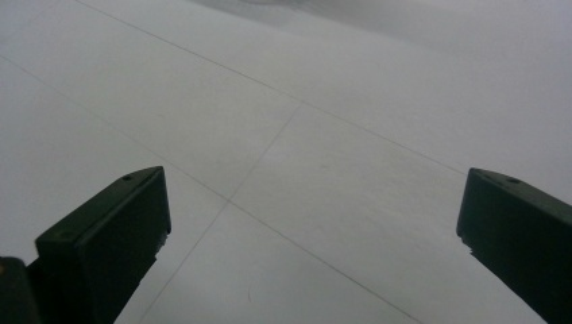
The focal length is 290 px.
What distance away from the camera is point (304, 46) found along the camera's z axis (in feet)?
0.814

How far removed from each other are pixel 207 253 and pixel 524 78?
0.833ft

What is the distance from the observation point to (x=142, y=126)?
22.7 centimetres

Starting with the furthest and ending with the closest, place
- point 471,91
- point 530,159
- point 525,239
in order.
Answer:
point 471,91 → point 530,159 → point 525,239

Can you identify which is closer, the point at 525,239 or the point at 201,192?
the point at 525,239

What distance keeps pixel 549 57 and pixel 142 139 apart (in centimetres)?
31.4

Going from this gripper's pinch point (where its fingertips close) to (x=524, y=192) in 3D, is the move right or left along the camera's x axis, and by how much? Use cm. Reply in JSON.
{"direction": "right", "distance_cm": 5.2}

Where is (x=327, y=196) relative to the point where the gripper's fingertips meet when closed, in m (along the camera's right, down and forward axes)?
(0.018, 0.016, 0.076)

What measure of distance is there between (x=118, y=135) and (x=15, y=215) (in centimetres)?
8.5

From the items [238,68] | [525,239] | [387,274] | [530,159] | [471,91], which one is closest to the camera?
[525,239]

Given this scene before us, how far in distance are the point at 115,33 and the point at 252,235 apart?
24.5 cm

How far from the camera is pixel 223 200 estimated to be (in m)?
0.194

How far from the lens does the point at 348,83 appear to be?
0.742 feet

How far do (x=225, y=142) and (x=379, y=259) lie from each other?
128mm

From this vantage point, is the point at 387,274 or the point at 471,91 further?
the point at 471,91

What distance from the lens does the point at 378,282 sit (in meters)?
0.163

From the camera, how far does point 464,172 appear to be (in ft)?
0.612

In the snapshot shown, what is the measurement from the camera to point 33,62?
273 millimetres

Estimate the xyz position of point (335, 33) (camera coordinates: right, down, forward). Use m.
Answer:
(0.043, -0.111, 0.252)

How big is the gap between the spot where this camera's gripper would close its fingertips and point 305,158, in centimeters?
8.9

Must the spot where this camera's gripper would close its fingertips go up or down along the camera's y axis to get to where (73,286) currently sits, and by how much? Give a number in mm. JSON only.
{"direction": "down", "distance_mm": 18}

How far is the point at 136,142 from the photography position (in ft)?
0.725

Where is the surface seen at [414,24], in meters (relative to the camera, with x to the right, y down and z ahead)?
(0.110, -0.116, 0.247)

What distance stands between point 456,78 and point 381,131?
0.075 m

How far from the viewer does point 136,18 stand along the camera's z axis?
0.288m

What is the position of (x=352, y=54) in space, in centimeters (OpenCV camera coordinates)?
(5.5, -8.7, 23.9)
